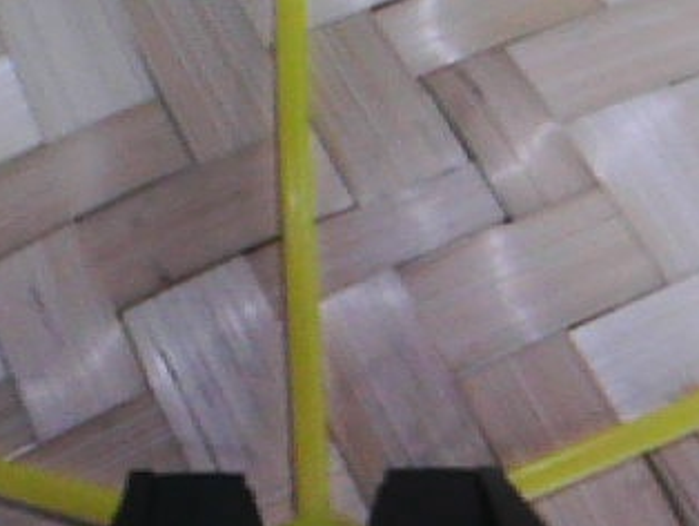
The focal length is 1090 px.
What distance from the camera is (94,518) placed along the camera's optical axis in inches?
5.16

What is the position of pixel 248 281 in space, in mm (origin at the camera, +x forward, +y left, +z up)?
(140, 13, -2)

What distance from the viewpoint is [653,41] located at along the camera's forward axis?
155 mm

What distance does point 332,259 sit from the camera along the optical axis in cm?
14.0

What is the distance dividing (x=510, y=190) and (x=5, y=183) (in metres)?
0.067

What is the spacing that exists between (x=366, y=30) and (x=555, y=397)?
56mm

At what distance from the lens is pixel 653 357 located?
0.454 ft

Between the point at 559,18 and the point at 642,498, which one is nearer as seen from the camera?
the point at 642,498

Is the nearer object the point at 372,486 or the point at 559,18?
the point at 372,486

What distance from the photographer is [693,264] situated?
143 mm

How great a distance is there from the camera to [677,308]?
0.462 ft

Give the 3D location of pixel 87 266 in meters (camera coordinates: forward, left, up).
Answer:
(0.142, 0.034, 0.000)

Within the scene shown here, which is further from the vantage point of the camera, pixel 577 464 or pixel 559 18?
pixel 559 18

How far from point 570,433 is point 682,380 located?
0.051 feet

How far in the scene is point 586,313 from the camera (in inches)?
5.53

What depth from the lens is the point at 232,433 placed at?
133mm

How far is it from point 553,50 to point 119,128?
0.199ft

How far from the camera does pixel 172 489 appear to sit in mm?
105

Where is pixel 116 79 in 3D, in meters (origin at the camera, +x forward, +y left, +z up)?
(0.150, 0.032, 0.025)

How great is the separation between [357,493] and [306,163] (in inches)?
1.70

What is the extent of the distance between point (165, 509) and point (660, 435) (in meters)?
0.064
